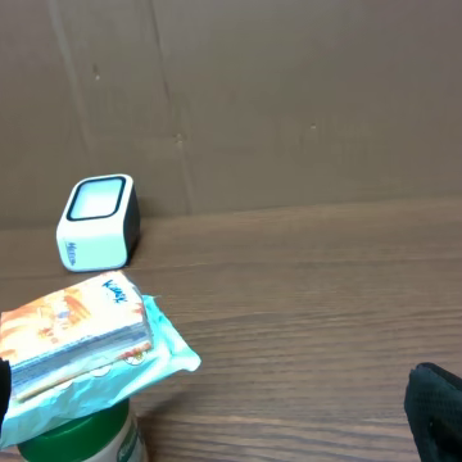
From the current fingertip position, the green-lidded jar at pixel (98, 438) is reached by moving 6 cm to the left, 12 cm down and 8 cm forward.
The distance separating the white barcode scanner from the fingertips is 44 cm.
